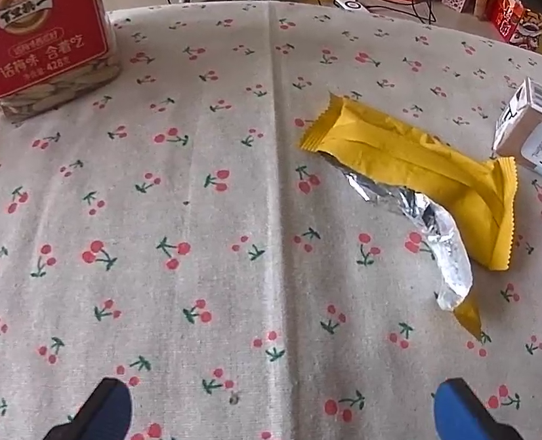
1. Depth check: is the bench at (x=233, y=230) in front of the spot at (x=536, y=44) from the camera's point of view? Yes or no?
yes
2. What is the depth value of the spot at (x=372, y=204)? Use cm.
Around 20.1 cm.
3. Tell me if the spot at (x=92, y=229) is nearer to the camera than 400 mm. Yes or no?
yes
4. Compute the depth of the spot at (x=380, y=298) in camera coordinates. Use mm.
It's 174 mm away.
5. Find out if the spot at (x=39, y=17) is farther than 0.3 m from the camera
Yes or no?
no
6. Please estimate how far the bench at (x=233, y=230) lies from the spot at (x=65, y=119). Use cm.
About 13.4 cm.
